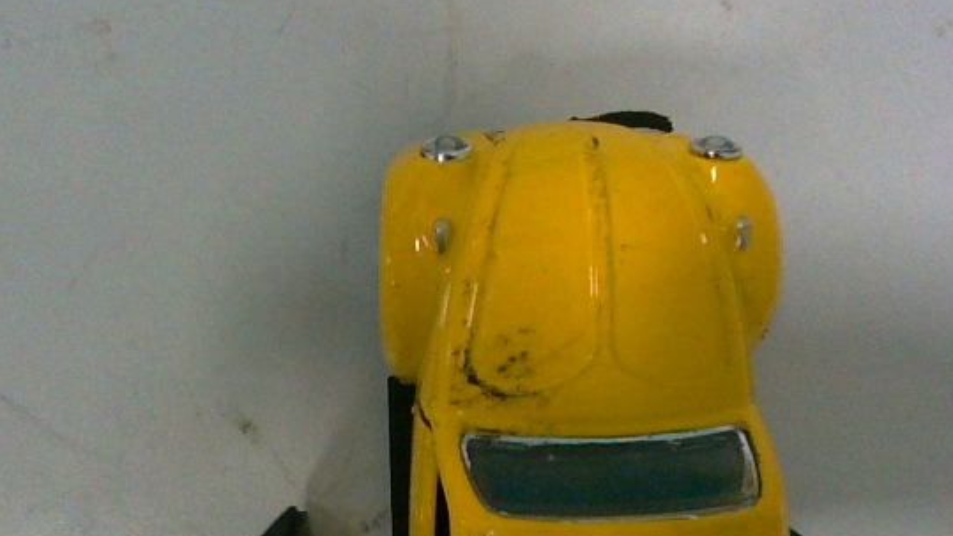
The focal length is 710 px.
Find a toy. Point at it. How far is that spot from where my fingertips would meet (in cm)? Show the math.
Where the fingertips would meet: pixel (478, 516), depth ≈ 10.0 cm
Toy: pixel (582, 275), depth ≈ 7.4 cm
Forward = object depth - fingertip depth = 7.4 - 10.0 = -2.6 cm
Right of the fingertips ≈ 0.9 cm
Down from the fingertips ≈ -3.1 cm
Total distance = √(forward² + right² + down²) = √((-2.6)² + 0.9² + (-3.1)²) = 4.1 cm
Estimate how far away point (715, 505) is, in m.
0.073
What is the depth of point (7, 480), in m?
0.102
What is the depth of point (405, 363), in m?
0.085
